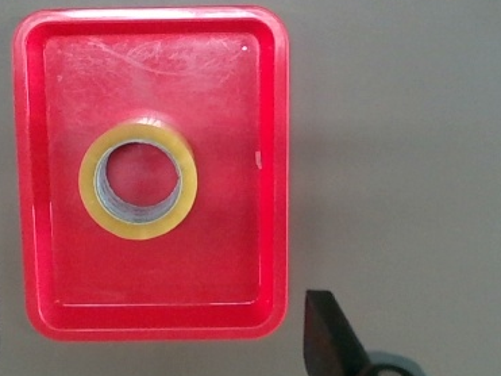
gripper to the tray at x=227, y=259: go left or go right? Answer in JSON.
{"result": "right"}

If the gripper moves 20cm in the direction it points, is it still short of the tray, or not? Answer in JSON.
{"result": true}

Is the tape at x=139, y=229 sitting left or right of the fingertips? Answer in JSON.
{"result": "left"}

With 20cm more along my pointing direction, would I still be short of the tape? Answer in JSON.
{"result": true}

